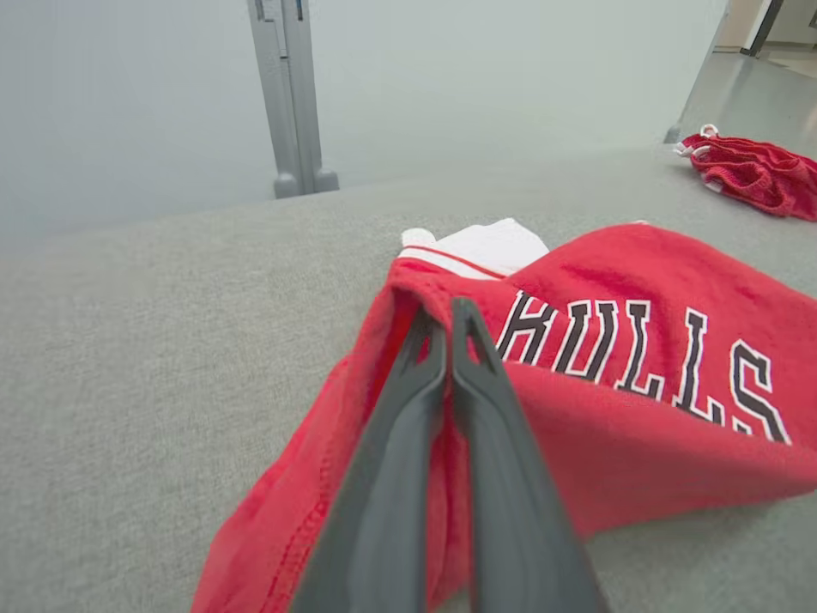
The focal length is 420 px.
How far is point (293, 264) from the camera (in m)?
0.31
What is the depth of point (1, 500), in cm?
17.6
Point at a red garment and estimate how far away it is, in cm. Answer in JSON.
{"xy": [794, 186], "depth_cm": 43.5}
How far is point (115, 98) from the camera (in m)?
0.54
